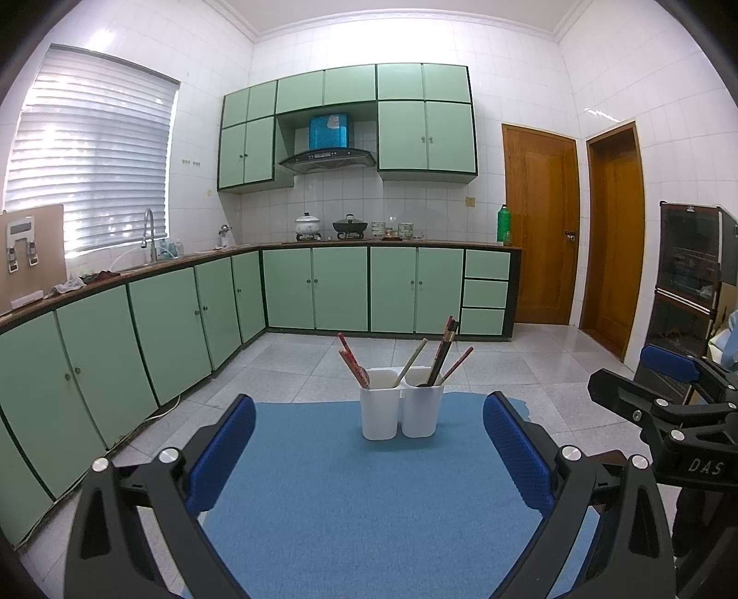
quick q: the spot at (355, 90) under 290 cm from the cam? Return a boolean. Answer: true
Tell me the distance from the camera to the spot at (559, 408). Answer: 126 cm
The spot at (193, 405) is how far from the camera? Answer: 134 cm
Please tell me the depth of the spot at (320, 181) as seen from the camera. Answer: 255 cm
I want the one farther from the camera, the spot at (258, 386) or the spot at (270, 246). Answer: the spot at (270, 246)
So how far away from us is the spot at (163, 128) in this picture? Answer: 142 cm
